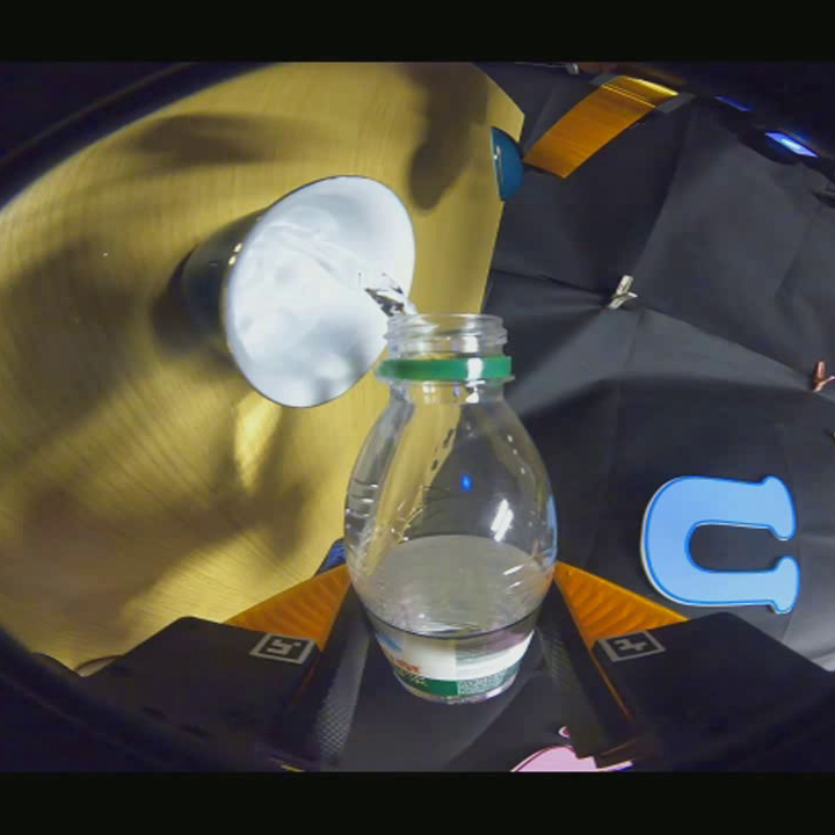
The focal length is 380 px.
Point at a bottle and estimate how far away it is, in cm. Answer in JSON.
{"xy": [452, 523], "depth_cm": 9.4}
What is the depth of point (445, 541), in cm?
9.5
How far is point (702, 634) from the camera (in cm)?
7.0
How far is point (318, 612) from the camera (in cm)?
10.1
